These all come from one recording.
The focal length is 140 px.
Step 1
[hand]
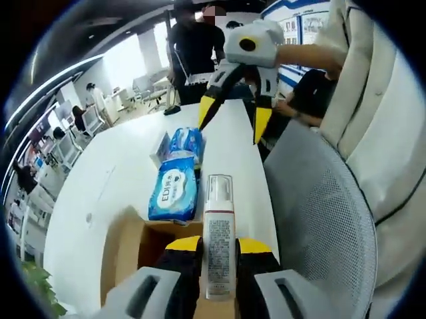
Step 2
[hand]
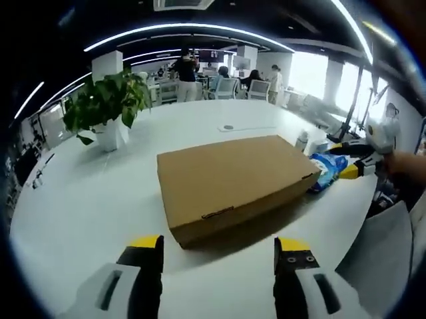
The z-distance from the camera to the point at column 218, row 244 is 8.5 inches.
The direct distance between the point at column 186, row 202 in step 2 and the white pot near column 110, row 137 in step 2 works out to 17.6 inches.
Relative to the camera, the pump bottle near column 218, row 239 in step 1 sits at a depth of 4.0 inches.
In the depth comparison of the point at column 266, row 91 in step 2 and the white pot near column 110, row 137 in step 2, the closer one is the white pot near column 110, row 137 in step 2.
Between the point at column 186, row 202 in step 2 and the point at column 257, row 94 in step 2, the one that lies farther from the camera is the point at column 257, row 94 in step 2.
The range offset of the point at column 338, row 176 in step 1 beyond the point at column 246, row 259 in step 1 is 4.3 inches.
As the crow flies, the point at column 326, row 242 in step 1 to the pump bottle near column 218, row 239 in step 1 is 8.0 inches.
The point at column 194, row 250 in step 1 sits 3.3 inches from the camera.
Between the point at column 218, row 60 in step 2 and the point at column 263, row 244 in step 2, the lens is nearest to the point at column 263, row 244 in step 2.
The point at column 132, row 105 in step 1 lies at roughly 124.8 inches from the camera.
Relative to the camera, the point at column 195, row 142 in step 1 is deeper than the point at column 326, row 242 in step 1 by 9.7 inches.
